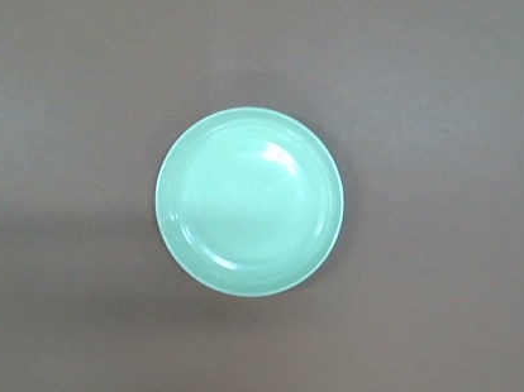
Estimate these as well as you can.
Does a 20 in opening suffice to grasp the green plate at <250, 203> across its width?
Yes
